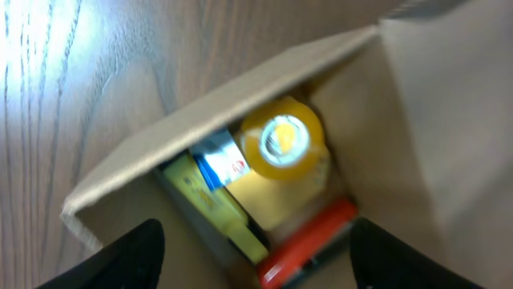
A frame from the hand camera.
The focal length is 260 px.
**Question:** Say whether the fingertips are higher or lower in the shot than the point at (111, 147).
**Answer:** Lower

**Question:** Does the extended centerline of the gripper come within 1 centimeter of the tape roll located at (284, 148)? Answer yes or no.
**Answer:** No

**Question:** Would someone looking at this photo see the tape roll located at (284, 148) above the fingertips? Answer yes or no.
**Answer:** Yes

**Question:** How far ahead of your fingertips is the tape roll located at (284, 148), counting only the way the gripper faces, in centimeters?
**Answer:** 9.2 centimeters

